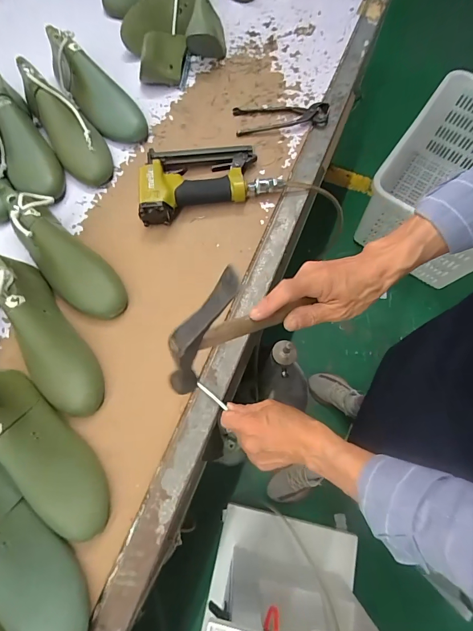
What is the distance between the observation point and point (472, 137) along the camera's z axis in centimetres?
136.1

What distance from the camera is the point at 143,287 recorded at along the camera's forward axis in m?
0.522

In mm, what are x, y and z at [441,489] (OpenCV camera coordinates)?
(182, 155, 305)

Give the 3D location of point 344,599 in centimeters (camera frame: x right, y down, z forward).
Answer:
(25.4, 66.8, 80.5)

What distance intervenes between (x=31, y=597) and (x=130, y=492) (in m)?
0.134

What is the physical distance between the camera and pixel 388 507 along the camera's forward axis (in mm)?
318

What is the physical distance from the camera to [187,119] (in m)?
0.617

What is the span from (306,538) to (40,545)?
0.821 meters

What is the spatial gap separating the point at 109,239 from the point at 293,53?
0.512 meters

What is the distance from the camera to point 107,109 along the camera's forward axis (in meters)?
0.586

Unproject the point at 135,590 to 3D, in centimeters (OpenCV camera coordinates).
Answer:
(-12.1, 33.0, 41.1)

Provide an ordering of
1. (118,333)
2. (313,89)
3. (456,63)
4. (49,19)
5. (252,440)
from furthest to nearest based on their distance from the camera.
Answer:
(456,63), (49,19), (313,89), (118,333), (252,440)

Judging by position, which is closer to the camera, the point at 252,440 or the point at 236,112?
the point at 252,440

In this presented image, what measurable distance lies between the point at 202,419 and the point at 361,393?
2.564 ft

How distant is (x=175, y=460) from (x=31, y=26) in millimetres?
986

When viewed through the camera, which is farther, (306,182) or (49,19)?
(49,19)

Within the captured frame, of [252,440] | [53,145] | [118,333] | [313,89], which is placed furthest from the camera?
[313,89]

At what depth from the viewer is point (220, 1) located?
0.697 metres

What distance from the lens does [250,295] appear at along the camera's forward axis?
1.697 feet

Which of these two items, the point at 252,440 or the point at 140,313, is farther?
the point at 140,313

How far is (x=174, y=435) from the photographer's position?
0.463 metres

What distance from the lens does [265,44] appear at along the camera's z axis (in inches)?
26.47

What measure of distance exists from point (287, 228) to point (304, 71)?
339mm
